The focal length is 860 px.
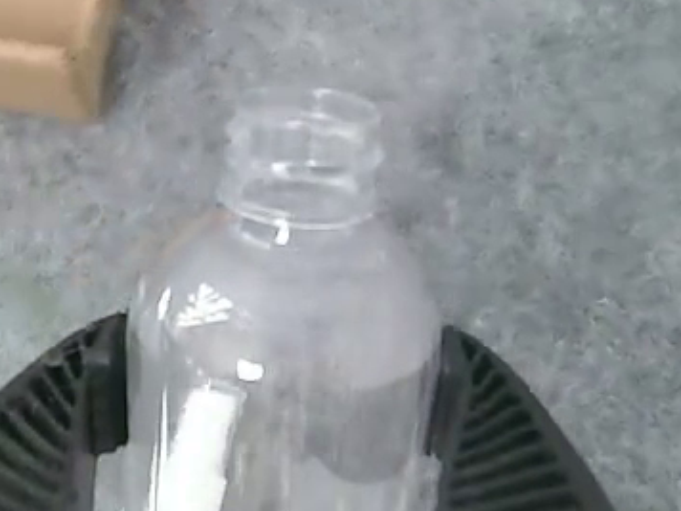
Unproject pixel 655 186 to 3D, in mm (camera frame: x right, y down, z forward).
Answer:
(92, -21, 264)

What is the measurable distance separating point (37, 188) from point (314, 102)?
0.281 ft

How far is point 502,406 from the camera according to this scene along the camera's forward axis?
11.8 centimetres

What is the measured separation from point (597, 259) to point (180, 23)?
0.14m

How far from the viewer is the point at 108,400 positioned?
0.12m

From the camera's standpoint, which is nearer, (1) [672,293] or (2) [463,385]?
(2) [463,385]

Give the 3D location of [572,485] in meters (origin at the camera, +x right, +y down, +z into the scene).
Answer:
(0.026, 0.026, 0.101)

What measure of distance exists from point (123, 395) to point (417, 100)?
15.8 cm

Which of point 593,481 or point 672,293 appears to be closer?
point 593,481

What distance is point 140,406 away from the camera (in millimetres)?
129

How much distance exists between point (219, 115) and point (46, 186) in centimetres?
5.5

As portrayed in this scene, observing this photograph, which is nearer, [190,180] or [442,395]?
[442,395]

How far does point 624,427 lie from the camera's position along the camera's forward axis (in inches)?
10.04

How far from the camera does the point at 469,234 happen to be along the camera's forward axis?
0.26 metres

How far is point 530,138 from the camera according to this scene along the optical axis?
0.26 metres

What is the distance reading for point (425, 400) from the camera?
0.13 meters

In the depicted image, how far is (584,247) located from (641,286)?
0.76 inches

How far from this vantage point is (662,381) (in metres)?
0.26

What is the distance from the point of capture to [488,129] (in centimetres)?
26.0

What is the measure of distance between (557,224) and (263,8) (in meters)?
0.11

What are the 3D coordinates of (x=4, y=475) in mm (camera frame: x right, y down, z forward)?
(-38, 25, 96)
